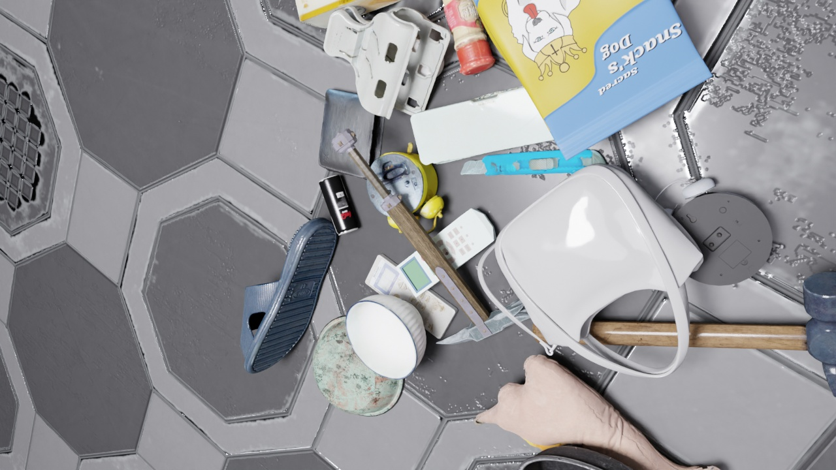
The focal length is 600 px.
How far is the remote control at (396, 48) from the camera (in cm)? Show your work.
Edges: (353, 46), (448, 46)
Real span parallel to the image plane ≈ 12.1 cm
Span in pixels = 448 − 353 = 95 px
Distance from the camera = focal length × real span / span in pixels = 600 × 12.1 / 95 = 76.4 cm
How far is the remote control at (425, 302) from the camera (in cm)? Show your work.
Edges: (371, 267), (449, 324)
Real span parallel to the image plane ≈ 13.3 cm
Span in pixels = √((449 − 371)² + (324 − 267)²) = 97 px
Distance from the camera = focal length × real span / span in pixels = 600 × 13.3 / 97 = 82.3 cm
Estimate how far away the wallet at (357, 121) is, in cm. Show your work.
Edges: (353, 92), (343, 174)
Real span parallel to the image plane ≈ 11.3 cm
Span in pixels = √((353 − 343)² + (174 − 92)²) = 83 px
Distance from the camera = focal length × real span / span in pixels = 600 × 11.3 / 83 = 81.7 cm
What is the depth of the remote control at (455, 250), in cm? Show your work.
Edges: (405, 280), (489, 220)
Real span parallel to the image plane ≈ 13.4 cm
Span in pixels = √((489 − 405)² + (280 − 220)²) = 103 px
Distance from the camera = focal length × real span / span in pixels = 600 × 13.4 / 103 = 78.1 cm
